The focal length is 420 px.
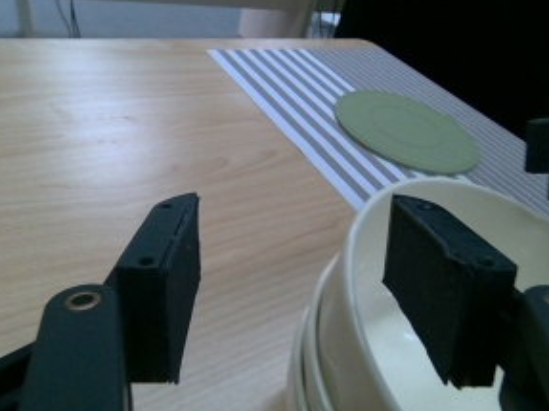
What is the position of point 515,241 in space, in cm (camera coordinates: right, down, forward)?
(9.7, 1.5, 17.0)

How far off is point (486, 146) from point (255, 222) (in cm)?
32.3

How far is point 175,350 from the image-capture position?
3.10 inches

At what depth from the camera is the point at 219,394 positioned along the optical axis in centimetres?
20.1

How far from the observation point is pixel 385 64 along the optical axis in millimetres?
605

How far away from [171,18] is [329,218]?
2.281m

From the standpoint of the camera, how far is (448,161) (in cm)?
42.0

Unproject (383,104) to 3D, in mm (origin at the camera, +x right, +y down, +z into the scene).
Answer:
(127, -119, 490)

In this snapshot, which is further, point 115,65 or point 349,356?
point 115,65

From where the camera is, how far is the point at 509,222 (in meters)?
0.169

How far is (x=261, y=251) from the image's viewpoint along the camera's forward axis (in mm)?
278

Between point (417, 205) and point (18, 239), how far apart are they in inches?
9.20

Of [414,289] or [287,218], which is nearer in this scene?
[414,289]

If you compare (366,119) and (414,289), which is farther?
(366,119)

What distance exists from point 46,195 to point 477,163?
39.6cm

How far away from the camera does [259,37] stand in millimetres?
2212

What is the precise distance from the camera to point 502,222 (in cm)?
16.9
